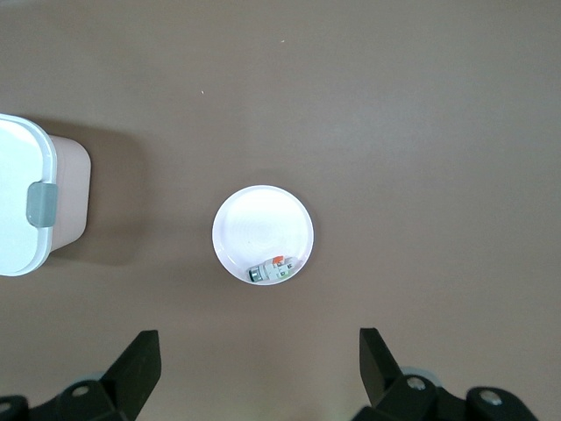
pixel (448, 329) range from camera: 0.639 m
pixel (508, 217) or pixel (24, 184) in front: pixel (24, 184)
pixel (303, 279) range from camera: 0.643 m
